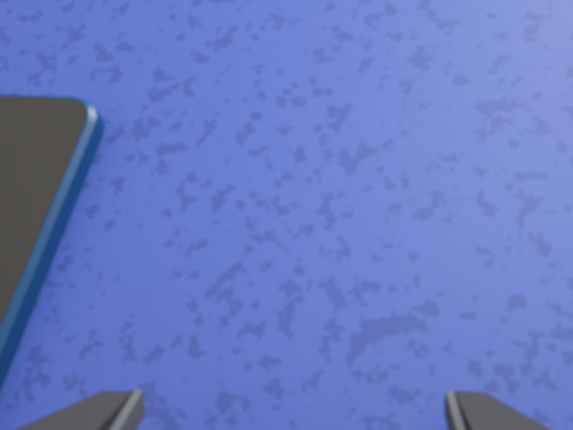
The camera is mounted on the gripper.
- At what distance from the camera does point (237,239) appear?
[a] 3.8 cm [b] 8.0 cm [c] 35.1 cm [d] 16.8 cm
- d
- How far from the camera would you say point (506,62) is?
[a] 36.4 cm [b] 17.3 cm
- b
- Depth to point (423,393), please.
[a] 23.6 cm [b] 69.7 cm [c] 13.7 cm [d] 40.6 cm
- c
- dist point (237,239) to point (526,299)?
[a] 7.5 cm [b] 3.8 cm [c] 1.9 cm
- a
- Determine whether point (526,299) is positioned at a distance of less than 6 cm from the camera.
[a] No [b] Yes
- a
